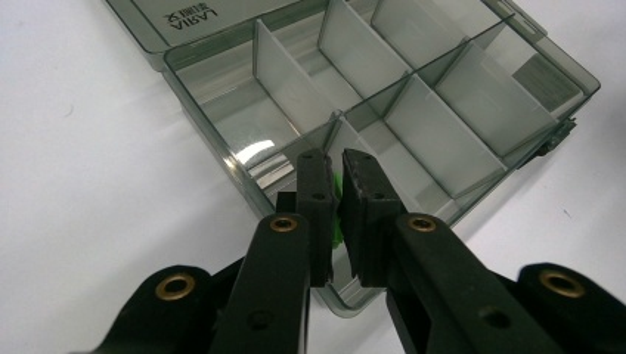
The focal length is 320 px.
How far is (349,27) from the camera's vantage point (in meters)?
0.174

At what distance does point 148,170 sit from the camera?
156 millimetres

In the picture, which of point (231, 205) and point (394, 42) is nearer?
point (231, 205)

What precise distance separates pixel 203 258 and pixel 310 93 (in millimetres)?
90

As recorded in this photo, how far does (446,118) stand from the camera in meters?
0.154

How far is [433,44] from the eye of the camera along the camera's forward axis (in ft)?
0.635

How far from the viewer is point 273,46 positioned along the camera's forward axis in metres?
0.152

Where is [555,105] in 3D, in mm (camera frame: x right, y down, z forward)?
(150, -44, 197)

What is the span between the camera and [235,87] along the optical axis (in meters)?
0.183

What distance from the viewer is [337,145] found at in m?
0.150

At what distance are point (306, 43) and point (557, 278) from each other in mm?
186

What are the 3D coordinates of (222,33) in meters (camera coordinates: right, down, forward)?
(-0.042, -0.067, 0.149)

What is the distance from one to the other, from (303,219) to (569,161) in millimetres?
218

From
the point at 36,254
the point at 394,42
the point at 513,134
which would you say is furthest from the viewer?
the point at 394,42

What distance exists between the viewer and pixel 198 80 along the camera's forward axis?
17.9 centimetres

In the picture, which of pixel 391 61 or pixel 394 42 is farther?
pixel 394 42

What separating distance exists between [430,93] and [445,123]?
0.053 feet

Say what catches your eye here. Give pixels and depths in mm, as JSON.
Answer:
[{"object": "organizer box", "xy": [414, 103], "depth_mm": 165}]
